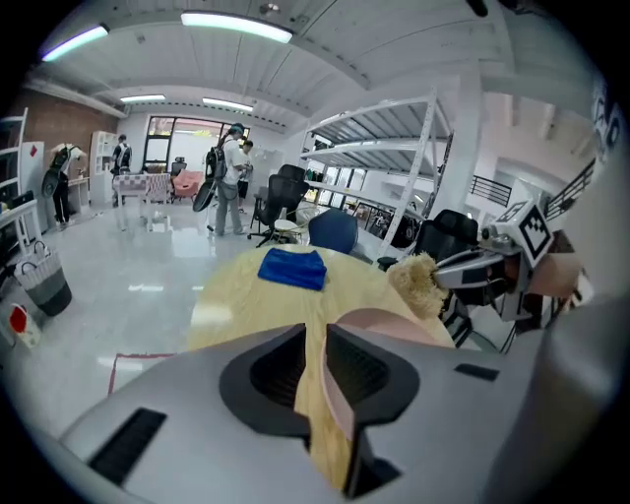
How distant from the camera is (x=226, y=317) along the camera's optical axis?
0.201 m

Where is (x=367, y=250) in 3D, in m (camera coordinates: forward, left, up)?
(1.181, -0.438, 0.006)

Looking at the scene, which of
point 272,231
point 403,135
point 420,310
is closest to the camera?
point 420,310

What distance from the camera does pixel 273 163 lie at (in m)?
4.495

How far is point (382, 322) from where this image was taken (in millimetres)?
270

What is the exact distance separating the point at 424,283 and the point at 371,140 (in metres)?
2.311

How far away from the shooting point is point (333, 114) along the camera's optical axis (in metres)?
2.485

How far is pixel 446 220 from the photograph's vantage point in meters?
0.902

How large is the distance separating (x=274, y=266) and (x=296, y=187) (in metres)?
1.590

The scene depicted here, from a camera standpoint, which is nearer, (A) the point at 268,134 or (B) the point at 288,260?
(B) the point at 288,260

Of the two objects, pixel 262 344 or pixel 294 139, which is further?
pixel 294 139

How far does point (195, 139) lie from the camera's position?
10.131 feet

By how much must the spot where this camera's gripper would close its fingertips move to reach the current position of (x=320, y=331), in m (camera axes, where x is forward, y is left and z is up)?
(0.123, -0.002, -0.082)

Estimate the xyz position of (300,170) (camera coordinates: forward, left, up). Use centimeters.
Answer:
(162.4, 16.1, 95.2)

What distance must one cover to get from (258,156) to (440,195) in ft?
16.459

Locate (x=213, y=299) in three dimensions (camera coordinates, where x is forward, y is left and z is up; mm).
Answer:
(219, 173, -83)

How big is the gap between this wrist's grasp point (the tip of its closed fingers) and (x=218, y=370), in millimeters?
80

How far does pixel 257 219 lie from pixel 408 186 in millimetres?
1830

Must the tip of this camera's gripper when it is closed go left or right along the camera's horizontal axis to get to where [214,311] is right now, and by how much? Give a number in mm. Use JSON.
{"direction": "left", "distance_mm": 167}

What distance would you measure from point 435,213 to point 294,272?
4.399 ft

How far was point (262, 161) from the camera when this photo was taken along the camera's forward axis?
429.1 centimetres

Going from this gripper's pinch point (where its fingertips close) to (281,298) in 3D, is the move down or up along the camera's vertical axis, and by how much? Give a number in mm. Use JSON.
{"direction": "down", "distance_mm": 39}

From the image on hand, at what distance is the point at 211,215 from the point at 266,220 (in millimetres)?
1999

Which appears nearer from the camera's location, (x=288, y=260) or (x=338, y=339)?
(x=338, y=339)

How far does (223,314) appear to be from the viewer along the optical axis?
0.203 m

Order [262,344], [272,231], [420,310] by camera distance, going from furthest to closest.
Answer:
[272,231]
[420,310]
[262,344]

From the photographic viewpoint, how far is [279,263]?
344 mm
